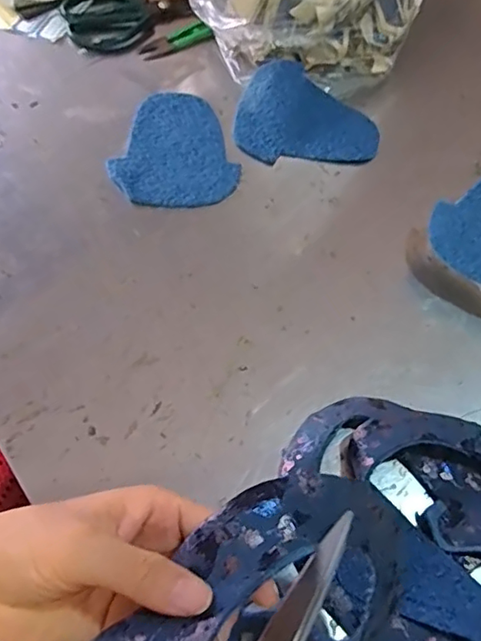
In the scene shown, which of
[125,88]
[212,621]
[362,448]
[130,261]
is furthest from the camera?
[125,88]

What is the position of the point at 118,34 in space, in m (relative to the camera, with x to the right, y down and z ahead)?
(-0.145, -0.343, 0.705)

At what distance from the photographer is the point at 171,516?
0.246m

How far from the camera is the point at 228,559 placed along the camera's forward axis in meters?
0.219

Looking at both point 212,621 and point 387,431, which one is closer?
point 212,621

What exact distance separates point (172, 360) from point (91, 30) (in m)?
0.466

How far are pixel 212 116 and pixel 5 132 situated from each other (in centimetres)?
22.0

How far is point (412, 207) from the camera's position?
56.7cm

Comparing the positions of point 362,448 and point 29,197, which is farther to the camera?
point 29,197

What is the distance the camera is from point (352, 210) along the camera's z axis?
0.565 m

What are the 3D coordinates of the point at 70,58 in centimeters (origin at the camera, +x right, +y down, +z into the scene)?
(-19.9, -30.8, 69.1)

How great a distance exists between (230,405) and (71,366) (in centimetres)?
13.6

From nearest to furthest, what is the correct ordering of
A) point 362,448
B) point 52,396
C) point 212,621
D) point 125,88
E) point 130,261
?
point 212,621 → point 362,448 → point 52,396 → point 130,261 → point 125,88

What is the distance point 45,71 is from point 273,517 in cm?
62.9

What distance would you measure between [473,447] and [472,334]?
127 millimetres

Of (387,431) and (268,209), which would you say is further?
(268,209)

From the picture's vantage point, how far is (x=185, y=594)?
205mm

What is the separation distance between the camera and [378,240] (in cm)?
54.3

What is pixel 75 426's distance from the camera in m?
0.441

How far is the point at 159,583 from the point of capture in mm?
206

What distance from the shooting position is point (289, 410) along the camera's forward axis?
44.7 cm

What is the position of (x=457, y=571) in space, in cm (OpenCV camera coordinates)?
(15.0, 17.4, 36.4)

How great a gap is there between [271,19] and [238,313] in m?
0.344
